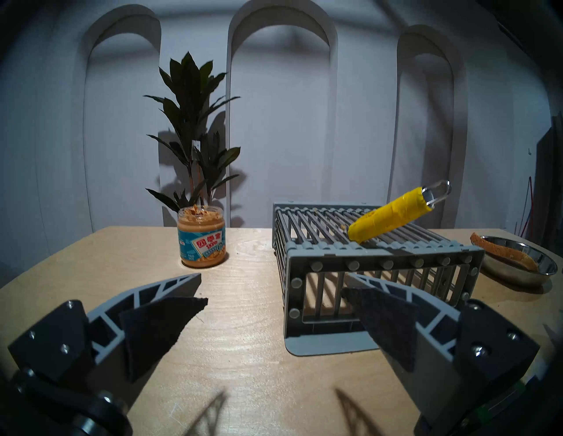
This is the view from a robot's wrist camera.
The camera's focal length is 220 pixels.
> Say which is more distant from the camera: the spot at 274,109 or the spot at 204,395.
the spot at 274,109
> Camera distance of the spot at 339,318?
0.21 m
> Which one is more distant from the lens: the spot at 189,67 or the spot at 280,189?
the spot at 280,189
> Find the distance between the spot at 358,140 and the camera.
1.58 m
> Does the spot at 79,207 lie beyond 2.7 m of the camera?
nope
